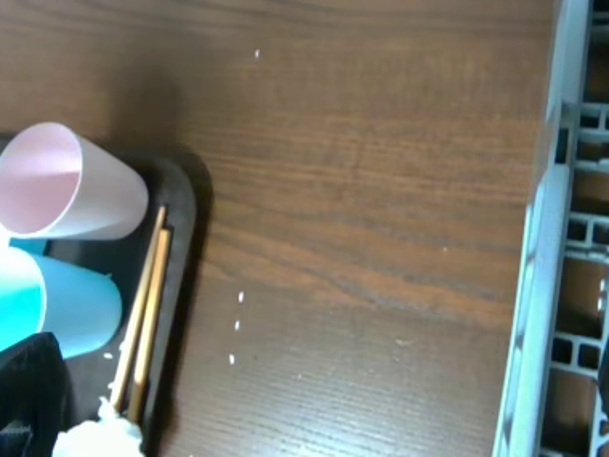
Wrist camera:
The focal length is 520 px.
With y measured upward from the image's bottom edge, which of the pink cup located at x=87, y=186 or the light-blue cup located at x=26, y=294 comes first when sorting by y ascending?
The light-blue cup.
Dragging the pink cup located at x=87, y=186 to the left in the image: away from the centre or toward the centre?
Away from the centre.
